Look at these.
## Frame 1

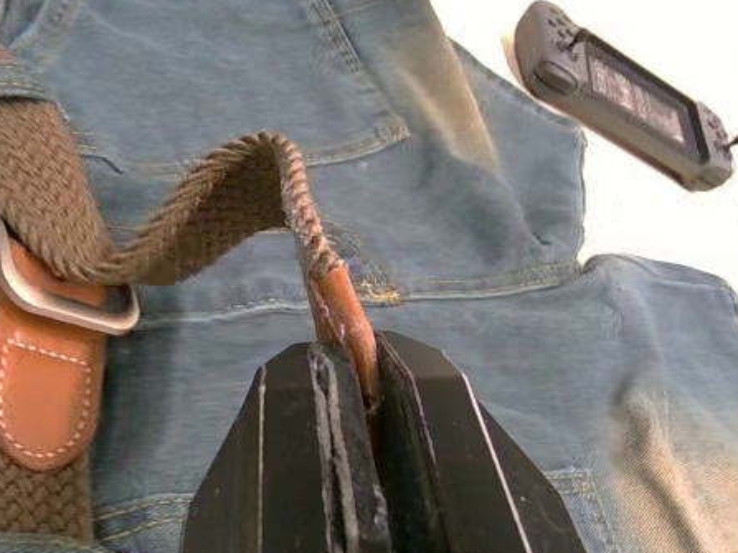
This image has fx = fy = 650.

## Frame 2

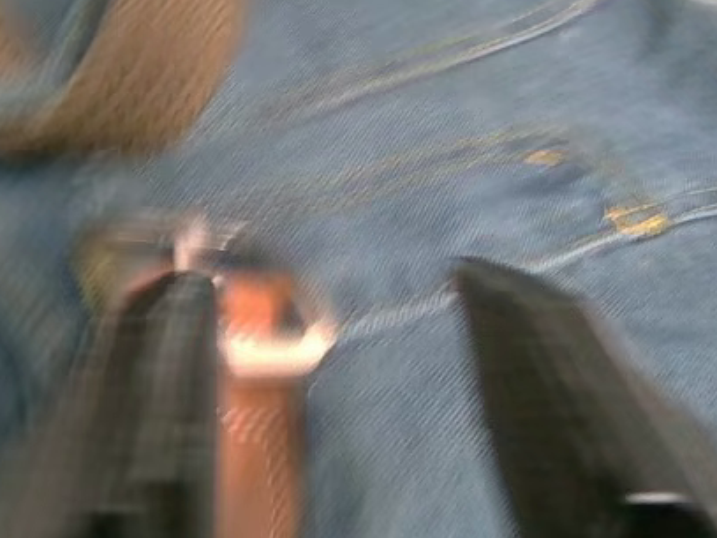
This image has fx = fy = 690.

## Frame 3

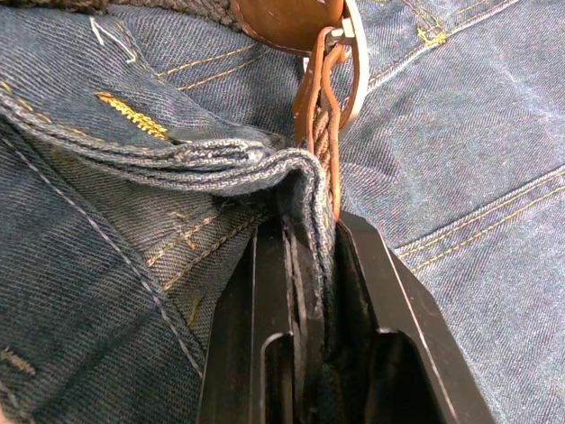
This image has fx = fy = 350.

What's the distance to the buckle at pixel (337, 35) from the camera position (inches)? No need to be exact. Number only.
4
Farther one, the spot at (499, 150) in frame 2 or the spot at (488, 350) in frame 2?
spot at (499, 150) in frame 2
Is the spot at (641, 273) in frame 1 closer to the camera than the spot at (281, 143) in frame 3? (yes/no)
No.
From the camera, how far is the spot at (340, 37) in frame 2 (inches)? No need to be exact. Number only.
8
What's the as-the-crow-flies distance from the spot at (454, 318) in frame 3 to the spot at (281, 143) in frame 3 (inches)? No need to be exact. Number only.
3
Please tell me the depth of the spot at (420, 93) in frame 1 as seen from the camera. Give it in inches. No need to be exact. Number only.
14
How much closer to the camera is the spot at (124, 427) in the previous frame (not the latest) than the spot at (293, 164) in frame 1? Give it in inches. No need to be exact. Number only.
2
